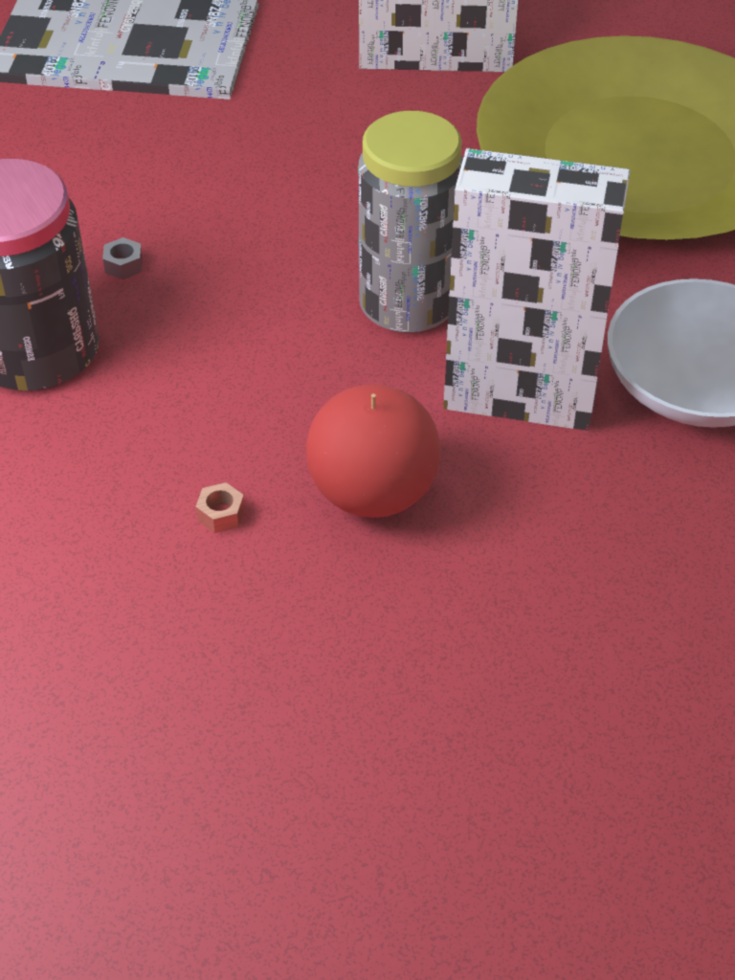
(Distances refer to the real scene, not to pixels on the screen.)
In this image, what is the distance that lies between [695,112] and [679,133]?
3.2cm

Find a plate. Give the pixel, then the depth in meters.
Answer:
(629, 124), 1.193 meters

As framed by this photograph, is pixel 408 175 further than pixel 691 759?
Yes

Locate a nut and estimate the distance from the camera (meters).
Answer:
[125,253], 1.093 meters

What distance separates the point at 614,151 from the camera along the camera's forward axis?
1171 mm

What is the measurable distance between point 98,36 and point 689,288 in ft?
1.789

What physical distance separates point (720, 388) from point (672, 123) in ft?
0.937

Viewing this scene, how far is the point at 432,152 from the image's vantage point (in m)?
0.950

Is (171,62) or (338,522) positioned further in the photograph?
(171,62)

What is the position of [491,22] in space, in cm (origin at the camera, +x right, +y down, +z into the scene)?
(9.7, -36.6, 121.1)

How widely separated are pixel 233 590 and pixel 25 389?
21.4 centimetres

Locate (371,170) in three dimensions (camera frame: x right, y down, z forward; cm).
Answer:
(0.3, -19.8, 95.7)

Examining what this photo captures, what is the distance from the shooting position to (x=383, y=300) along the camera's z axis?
3.360 feet

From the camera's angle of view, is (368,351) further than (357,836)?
Yes

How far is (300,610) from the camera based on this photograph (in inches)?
35.25

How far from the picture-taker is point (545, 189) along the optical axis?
86.4cm

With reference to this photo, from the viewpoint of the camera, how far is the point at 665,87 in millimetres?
1219

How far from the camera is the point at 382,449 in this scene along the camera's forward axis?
0.887m

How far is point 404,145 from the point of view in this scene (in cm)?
95.5
